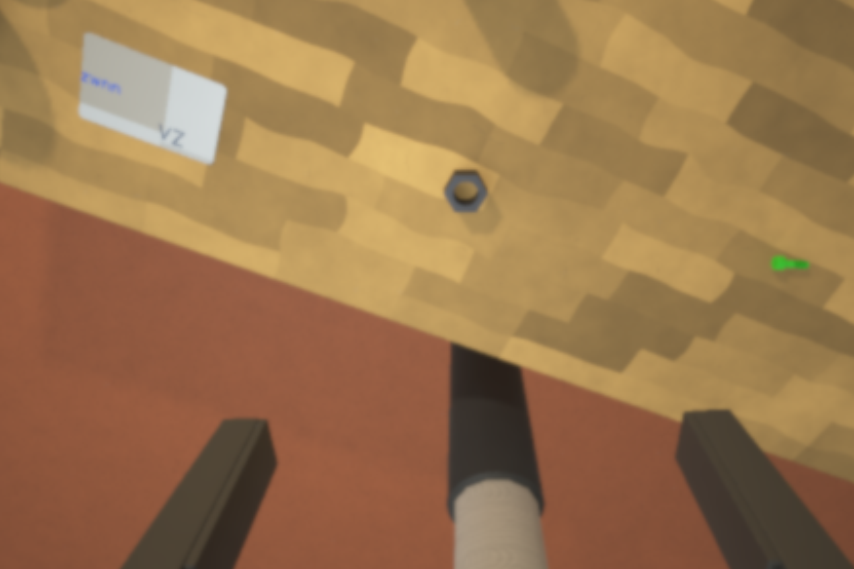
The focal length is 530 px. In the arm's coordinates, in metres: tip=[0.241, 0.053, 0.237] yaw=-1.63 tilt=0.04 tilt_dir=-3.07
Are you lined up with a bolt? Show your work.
Bolt: at (790, 264)
Spot straight below the gripper: (462, 132)
Error right in the picture: about 0.231 m
Error up in the picture: about -0.099 m
Picture right, in the arm's axes = (cos(yaw), sin(yaw)) = (cos(-1.63), sin(-1.63)) = (-0.059, -0.998)
Picture up, in the arm's axes = (-sin(yaw), cos(yaw)) = (0.998, -0.059)
Move = error right * picture right + error up * picture up = 0.231 * (-0.059, -0.998) + (-0.099) * (0.998, -0.059) = (-0.112, -0.225) m
New position = tip + move = (0.241, 0.053) + (-0.112, -0.225) = (0.129, -0.172) m
Length of the move = sqrt((-0.112)^2 + (-0.225)^2) = 0.251 m
Lined up (within 0.02 m)? 0.251 >= 0.02, so no
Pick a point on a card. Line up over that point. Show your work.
Card: at (151, 98)
Spot straight below the gripper: (462, 132)
Error right in the picture: about -0.196 m
Error up in the picture: about 0.029 m
Picture right, in the arm's axes = (cos(yaw), sin(yaw)) = (cos(-1.63), sin(-1.63)) = (-0.059, -0.998)
Picture up, in the arm's axes = (-sin(yaw), cos(yaw)) = (0.998, -0.059)
Move = error right * picture right + error up * picture up = -0.196 * (-0.059, -0.998) + 0.029 * (0.998, -0.059) = (0.041, 0.194) m
New position = tip + move = (0.241, 0.053) + (0.041, 0.194) = (0.282, 0.247) m
Length of the move = sqrt(0.041^2 + 0.194^2) = 0.198 m
Lined up already (within 0.02 m)? 0.198 >= 0.02, so no
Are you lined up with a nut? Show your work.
Nut: at (459, 201)
Spot straight below the gripper: (462, 132)
Error right in the picture: about -0.003 m
Error up in the picture: about -0.044 m
Picture right, in the arm's axes = (cos(yaw), sin(yaw)) = (cos(-1.63), sin(-1.63)) = (-0.059, -0.998)
Picture up, in the arm's axes = (-sin(yaw), cos(yaw)) = (0.998, -0.059)
Move = error right * picture right + error up * picture up = -0.003 * (-0.059, -0.998) + (-0.044) * (0.998, -0.059) = (-0.044, 0.006) m
New position = tip + move = (0.241, 0.053) + (-0.044, 0.006) = (0.197, 0.059) m
Length of the move = sqrt((-0.044)^2 + 0.006^2) = 0.044 m
Lined up (within 0.02 m)? 0.044 >= 0.02, so no
